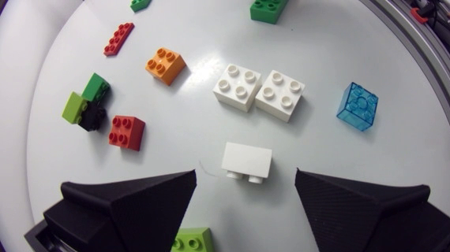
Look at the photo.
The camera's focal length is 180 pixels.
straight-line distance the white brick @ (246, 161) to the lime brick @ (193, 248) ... 0.080 m.
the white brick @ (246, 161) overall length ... 0.032 m.
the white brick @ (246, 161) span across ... 0.019 m.
